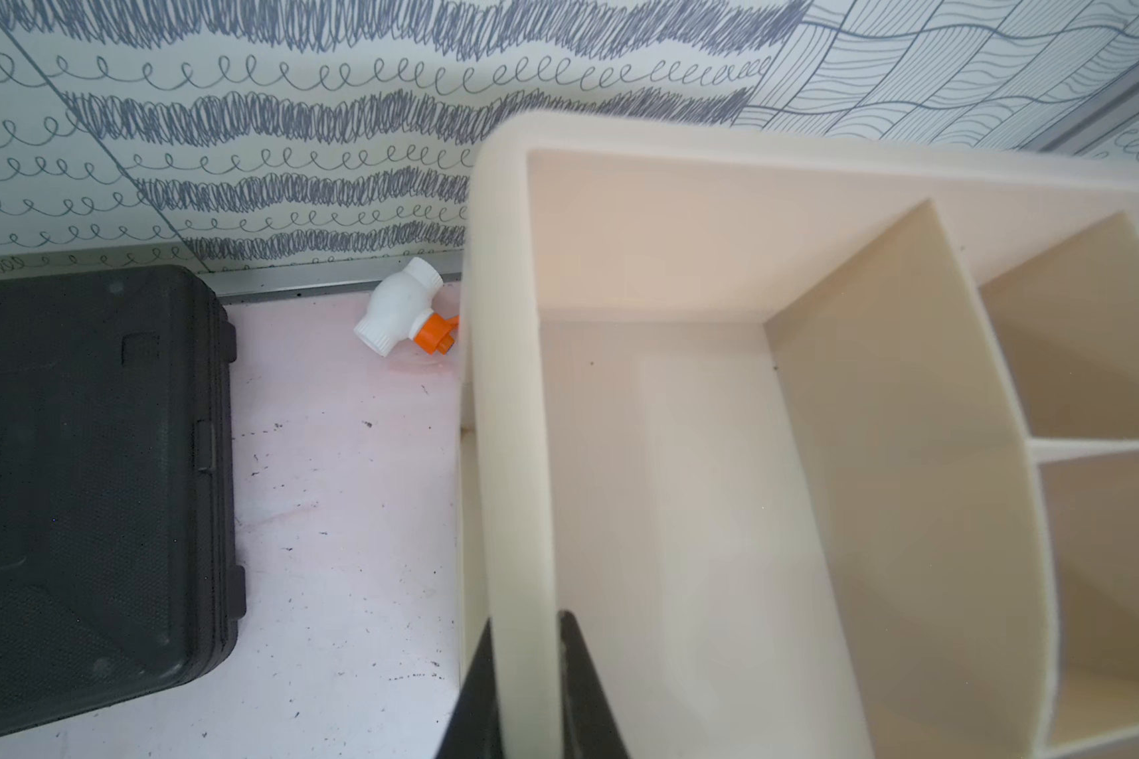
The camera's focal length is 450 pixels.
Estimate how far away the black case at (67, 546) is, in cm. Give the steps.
Real size ≈ 22.4 cm
Edge pixels: (58, 276), (74, 713)
Size in the image = √((74 - 58)² + (713 - 276)²) = 437 px
Distance from the camera = focal length · real size / size in the image = 450 · 22.4 / 437 = 23.1 cm
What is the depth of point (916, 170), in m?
0.10
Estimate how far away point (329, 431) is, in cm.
32.9
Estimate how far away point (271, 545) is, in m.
0.30
